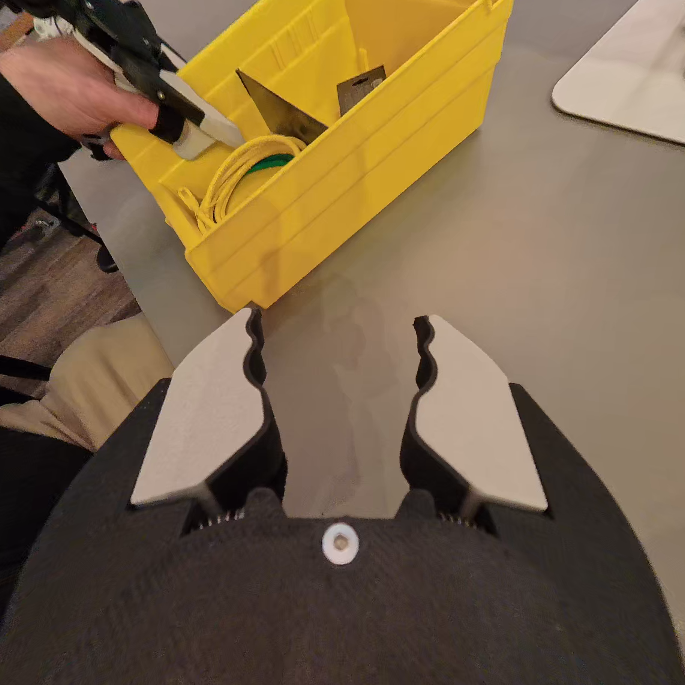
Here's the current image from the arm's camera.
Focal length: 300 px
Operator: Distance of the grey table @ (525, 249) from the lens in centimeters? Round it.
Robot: 23 cm
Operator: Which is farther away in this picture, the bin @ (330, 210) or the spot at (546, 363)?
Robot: the bin @ (330, 210)
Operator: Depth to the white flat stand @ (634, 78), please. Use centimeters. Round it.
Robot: 24 cm
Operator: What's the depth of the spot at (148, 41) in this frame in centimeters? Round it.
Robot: 26 cm
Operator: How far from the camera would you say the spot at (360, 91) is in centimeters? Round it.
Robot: 31 cm
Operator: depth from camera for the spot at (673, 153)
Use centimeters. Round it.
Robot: 22 cm
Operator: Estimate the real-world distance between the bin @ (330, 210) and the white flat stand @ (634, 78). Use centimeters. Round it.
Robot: 27 cm
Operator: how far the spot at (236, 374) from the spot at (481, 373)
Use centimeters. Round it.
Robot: 7 cm
